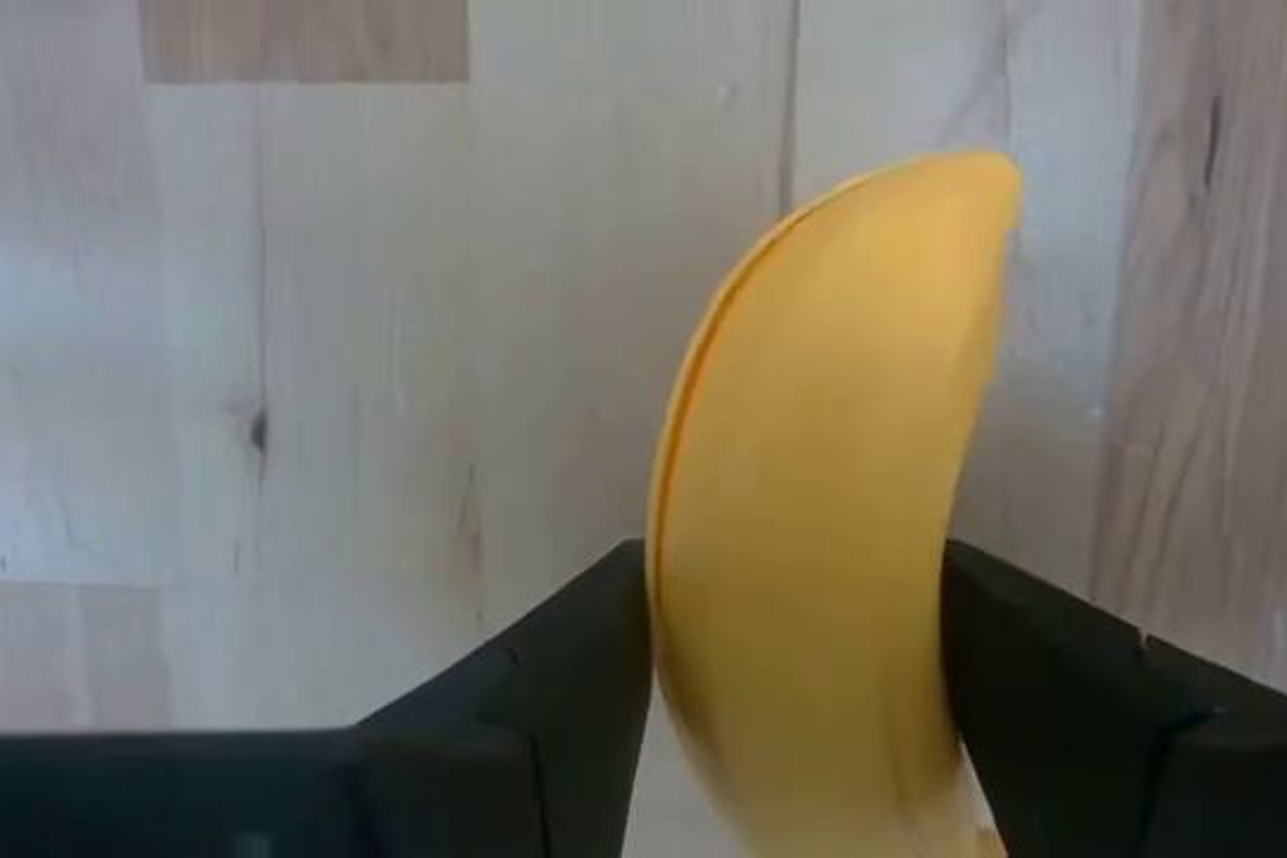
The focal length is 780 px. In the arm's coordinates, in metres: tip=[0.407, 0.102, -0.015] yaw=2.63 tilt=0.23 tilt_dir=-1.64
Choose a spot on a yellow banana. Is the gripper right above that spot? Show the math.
Yellow banana: pixel (825, 430)
Where the gripper would land: (795, 564)
Error right in the image ≈ 0.003 m
Error up in the image ≈ 0.023 m
Image right, in the arm's axes = (cos(yaw), sin(yaw)) = (cos(2.63), sin(2.63)) = (-0.872, 0.490)
Image up, in the arm's axes = (-sin(yaw), cos(yaw)) = (-0.490, -0.872)
Move = error right × image right + error up × image up = 0.003 × (-0.872, 0.490) + 0.023 × (-0.490, -0.872) = (-0.014, -0.019) m
Target = tip + move = (0.407, 0.102) + (-0.014, -0.019) = (0.393, 0.083) m
Distance to move = √((-0.014)² + (-0.019)²) = 0.024 m
Lined up (within 0.02 m)? 0.024 ≥ 0.02, so no
